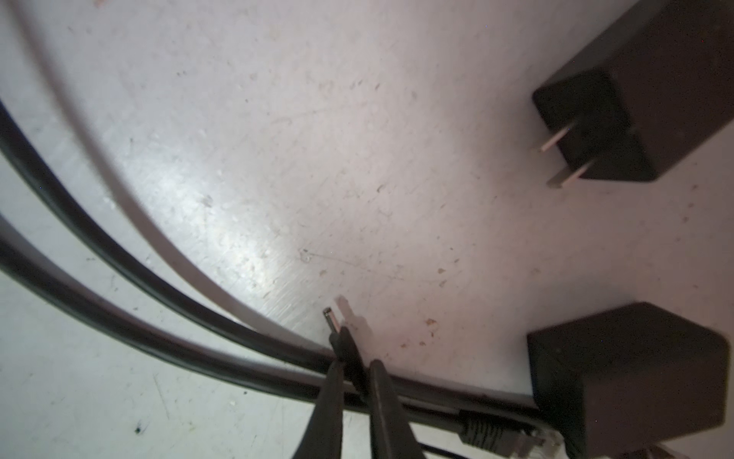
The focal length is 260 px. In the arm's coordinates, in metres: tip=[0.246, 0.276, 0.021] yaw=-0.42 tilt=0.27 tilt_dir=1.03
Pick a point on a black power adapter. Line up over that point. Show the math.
Black power adapter: at (638, 99)
Spot straight below the gripper: (349, 362)
Error right in the image ≈ 0.072 m
Error up in the image ≈ 0.085 m
Image right, in the arm's axes = (cos(yaw), sin(yaw)) = (cos(-0.42), sin(-0.42)) = (0.913, -0.408)
Image up, in the arm's axes = (-sin(yaw), cos(yaw)) = (0.408, 0.913)
Move = error right × image right + error up × image up = 0.072 × (0.913, -0.408) + 0.085 × (0.408, 0.913) = (0.100, 0.048) m
Goal = tip + move = (0.246, 0.276) + (0.100, 0.048) = (0.346, 0.324) m
Distance to move = √(0.100² + 0.048²) = 0.111 m
Lined up before the move (within 0.02 m)? 0.111 ≥ 0.02, so no
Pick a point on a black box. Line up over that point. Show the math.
Black box: at (630, 368)
Spot straight below the gripper: (349, 362)
Error right in the image ≈ 0.090 m
Error up in the image ≈ 0.010 m, ignoring height (the point only appears below the landing spot because of the viewpoint)
Image right, in the arm's axes = (cos(yaw), sin(yaw)) = (cos(-0.42), sin(-0.42)) = (0.913, -0.408)
Image up, in the arm's axes = (-sin(yaw), cos(yaw)) = (0.408, 0.913)
Move = error right × image right + error up × image up = 0.090 × (0.913, -0.408) + 0.010 × (0.408, 0.913) = (0.086, -0.028) m
Goal = tip + move = (0.246, 0.276) + (0.086, -0.028) = (0.332, 0.248) m
Distance to move = √(0.086² + (-0.028)²) = 0.090 m
Lined up before the move (within 0.02 m)? 0.090 ≥ 0.02, so no
